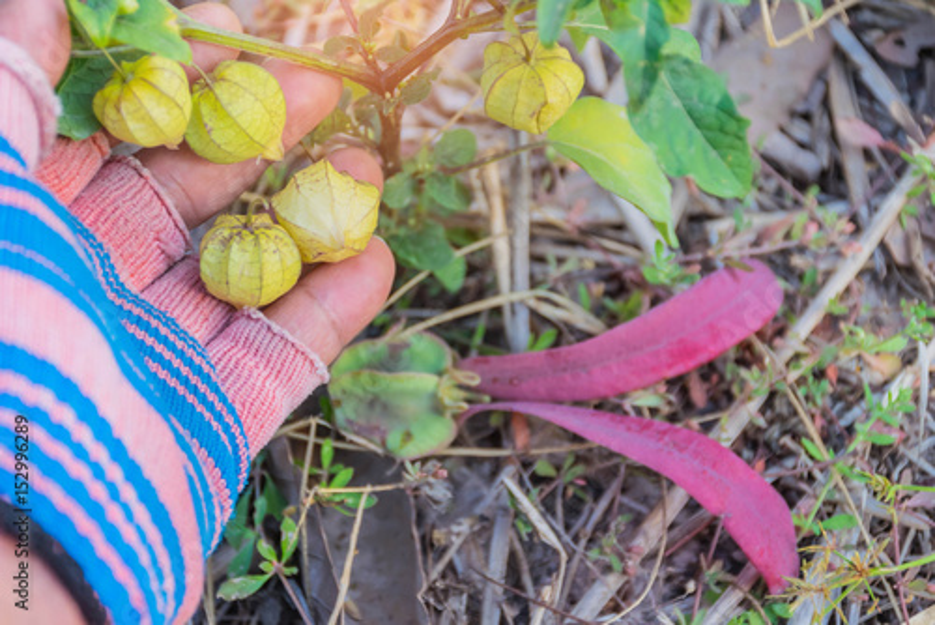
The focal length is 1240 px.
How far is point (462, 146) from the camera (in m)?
0.282
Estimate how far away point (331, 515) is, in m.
0.284
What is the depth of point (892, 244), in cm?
30.9
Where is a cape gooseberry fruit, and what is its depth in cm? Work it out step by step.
Pixel: (328, 212)
Opposite edges: (279, 191), (373, 232)
Apparent size = sqrt((373 - 279)**2 + (232 - 191)**2) = 103 px
True size ~ 2.1 cm
Depth = focal length * true size / apparent size = 1240 * 2.1 / 103 = 25.3 cm
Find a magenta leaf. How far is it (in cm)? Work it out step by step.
Pixel: (694, 478)
Opposite edges: (474, 406), (791, 537)
Apparent size = sqrt((791 - 474)**2 + (537 - 406)**2) = 343 px
True size ~ 7.5 cm
Depth = focal length * true size / apparent size = 1240 * 7.5 / 343 = 27.1 cm
